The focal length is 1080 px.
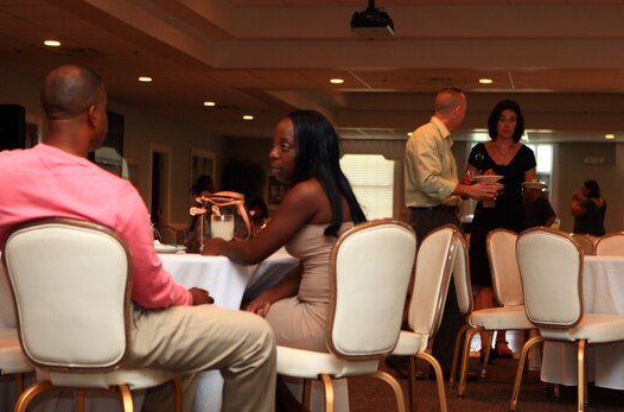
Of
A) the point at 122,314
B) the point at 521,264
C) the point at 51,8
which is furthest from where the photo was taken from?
the point at 51,8

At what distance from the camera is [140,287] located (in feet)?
10.1

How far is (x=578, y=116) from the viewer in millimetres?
19459

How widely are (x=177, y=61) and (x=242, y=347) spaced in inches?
384

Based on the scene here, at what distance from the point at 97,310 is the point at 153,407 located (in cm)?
70

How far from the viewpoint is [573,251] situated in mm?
5009

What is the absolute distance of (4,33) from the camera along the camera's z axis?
1172 centimetres

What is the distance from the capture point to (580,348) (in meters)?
4.95

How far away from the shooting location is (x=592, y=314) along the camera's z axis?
5375 millimetres

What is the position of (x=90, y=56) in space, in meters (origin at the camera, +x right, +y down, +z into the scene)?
(-2.70, -1.82, 13.28)

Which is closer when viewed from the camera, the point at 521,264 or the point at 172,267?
the point at 172,267

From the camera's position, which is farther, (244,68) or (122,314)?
(244,68)

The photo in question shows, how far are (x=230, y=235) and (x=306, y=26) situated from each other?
27.4ft

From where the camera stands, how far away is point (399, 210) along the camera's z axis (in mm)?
23541

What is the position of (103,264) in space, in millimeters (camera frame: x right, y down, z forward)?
(-575, 161, 2994)

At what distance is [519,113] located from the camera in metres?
6.76

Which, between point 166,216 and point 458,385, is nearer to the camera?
point 458,385

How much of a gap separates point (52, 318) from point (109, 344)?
6.9 inches

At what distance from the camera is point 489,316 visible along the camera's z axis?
5.59 m

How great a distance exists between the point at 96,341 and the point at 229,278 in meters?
0.77

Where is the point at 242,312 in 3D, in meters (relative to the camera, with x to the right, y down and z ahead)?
(-0.22, 0.33, 3.36)

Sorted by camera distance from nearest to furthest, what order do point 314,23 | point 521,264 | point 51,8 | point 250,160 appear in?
point 521,264
point 51,8
point 314,23
point 250,160

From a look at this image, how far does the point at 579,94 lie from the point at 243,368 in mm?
16999
